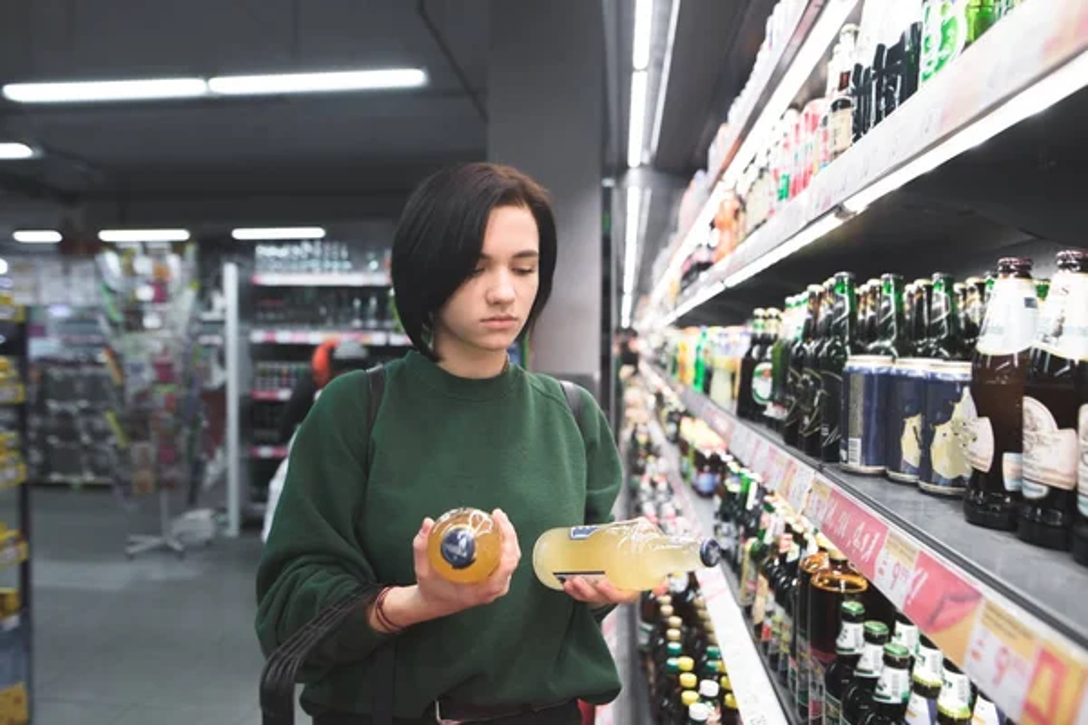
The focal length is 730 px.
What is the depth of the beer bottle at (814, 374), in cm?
159.2
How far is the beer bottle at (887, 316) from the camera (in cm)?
148.9
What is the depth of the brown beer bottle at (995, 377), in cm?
99.3
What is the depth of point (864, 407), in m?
1.321
